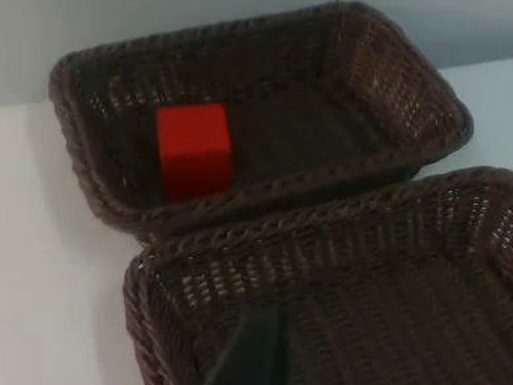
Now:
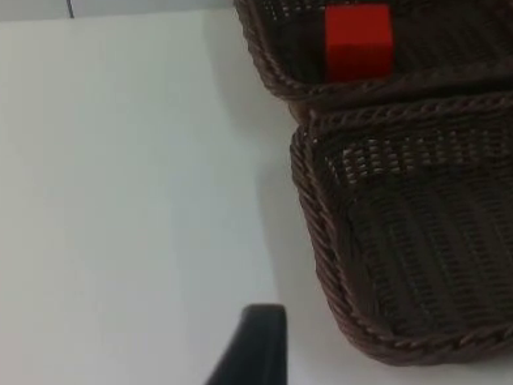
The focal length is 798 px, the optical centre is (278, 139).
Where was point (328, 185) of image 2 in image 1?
[168, 325]
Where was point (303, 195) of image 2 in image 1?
[139, 348]
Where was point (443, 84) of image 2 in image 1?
[284, 195]
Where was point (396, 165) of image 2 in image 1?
[241, 285]
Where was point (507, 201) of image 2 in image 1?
[357, 314]
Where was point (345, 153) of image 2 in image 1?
[185, 281]
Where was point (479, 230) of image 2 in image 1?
[331, 351]
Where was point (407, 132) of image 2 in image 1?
[251, 252]
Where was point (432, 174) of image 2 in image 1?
[280, 290]
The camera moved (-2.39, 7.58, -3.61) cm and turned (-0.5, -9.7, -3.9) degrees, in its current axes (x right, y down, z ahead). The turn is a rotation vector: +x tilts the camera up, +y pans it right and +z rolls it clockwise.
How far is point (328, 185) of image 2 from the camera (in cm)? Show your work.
In image 1: (168, 325)
Lens distortion: small
With the camera's turn undone = (168, 325) rotated by (0.5, 9.7, 3.9) degrees = (292, 313)
Disparity in y = 313 - 185 = 128 px
Pixels from centre = 313 - 139 = 174 px
Depth = (focal length · move down - pixels from centre · move ahead) / disparity = (798 · 7.58 - 174 · (-3.61)) / 128 = (6048.84 - (-628.14)) / 128 = 6676.98 / 128 = 52.2 cm
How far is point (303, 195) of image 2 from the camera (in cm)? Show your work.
In image 1: (139, 348)
Lens distortion: small
With the camera's turn undone = (139, 348) rotated by (0.5, 9.7, 3.9) degrees = (262, 332)
Disparity in y = 332 - 195 = 137 px
Pixels from centre = 332 - 139 = 193 px
Depth = (focal length · move down - pixels from centre · move ahead) / disparity = (798 · 7.58 - 193 · (-3.61)) / 137 = (6048.84 - (-696.73)) / 137 = 6745.57 / 137 = 49.2 cm
